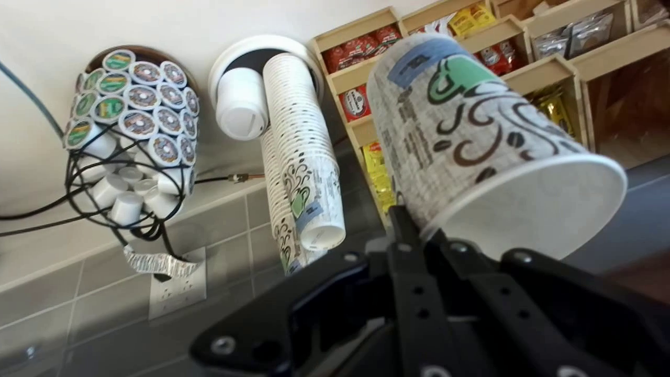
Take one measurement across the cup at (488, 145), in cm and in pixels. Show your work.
True size ≈ 6.7 cm
Edges: (421, 235), (525, 98)
Size in the image = √((525 − 421)² + (235 − 98)²) = 172 px
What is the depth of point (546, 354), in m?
0.073
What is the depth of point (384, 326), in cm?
9.4
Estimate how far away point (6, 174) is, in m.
0.795
